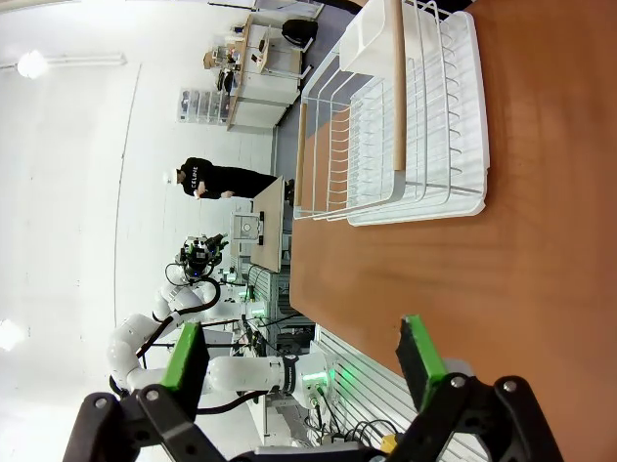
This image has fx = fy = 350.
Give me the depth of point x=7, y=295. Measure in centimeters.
about 275.8 cm

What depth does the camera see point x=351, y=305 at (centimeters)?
about 84.4 cm

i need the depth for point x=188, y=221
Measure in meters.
about 3.610 m

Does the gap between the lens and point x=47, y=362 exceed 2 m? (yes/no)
yes

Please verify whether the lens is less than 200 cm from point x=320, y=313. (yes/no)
yes

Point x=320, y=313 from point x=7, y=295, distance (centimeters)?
about 370.9 cm

